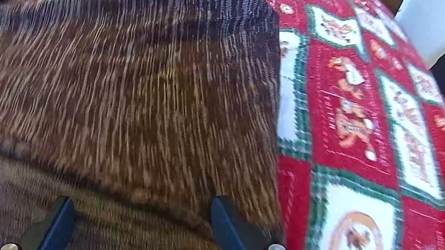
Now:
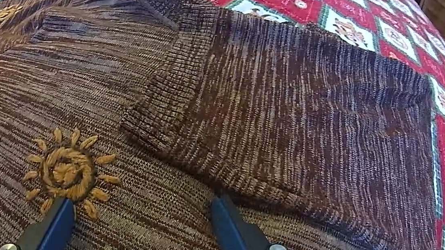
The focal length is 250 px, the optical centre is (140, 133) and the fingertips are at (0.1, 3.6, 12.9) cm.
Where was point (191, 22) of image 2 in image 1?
out of view
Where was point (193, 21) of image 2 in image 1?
out of view
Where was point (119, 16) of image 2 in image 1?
out of view
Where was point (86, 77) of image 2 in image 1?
out of view
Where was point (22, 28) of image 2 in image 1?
out of view
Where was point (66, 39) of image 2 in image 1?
out of view
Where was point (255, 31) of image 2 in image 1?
[40, 14]
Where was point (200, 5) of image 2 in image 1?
[2, 6]
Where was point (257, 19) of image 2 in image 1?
[45, 1]
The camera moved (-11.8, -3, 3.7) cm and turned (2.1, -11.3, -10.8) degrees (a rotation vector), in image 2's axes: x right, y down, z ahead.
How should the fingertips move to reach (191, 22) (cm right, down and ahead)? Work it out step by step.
Same point in image 1: out of view, so can't triangulate
Estimated depth: about 17.8 cm
Right of the camera: about 3.9 cm
Down from the camera: about -8.6 cm
From the fingertips = (right, down, depth) - fingertips = (3.9, -8.6, 17.8) - (0.1, 3.6, 12.9) = (3.8, -12.2, 4.9) cm
Between the fingers? no
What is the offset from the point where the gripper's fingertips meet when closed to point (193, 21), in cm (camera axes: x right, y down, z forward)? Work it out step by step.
Same point in image 1: out of view, so can't triangulate
Estimated depth: about 17.8 cm
Right of the camera: about 4.2 cm
Down from the camera: about -8.8 cm
From the fingertips = (right, down, depth) - fingertips = (4.2, -8.8, 17.8) - (0.1, 3.6, 12.9) = (4.1, -12.4, 4.9) cm
Between the fingers? no
